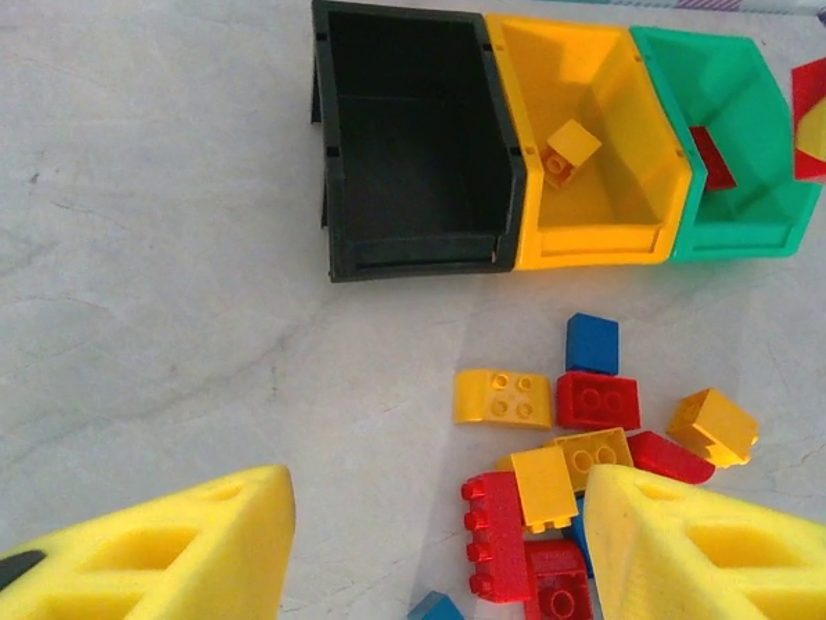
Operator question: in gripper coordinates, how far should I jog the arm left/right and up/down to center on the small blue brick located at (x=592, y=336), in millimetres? Right: 106 mm and down: 118 mm.
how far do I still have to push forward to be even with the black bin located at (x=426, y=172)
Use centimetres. ~33.8 cm.
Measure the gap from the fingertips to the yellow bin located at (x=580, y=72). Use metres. ~0.424 m.
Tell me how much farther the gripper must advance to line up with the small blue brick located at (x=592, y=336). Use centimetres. ~24.9 cm.
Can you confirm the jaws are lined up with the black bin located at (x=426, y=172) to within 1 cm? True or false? False.
